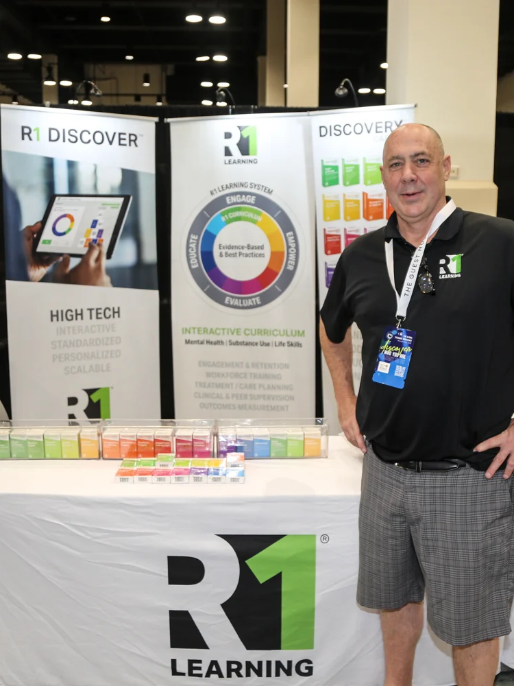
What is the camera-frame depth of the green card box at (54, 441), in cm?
234.0
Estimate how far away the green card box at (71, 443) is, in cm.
233.8
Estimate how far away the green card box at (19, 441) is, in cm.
234.0
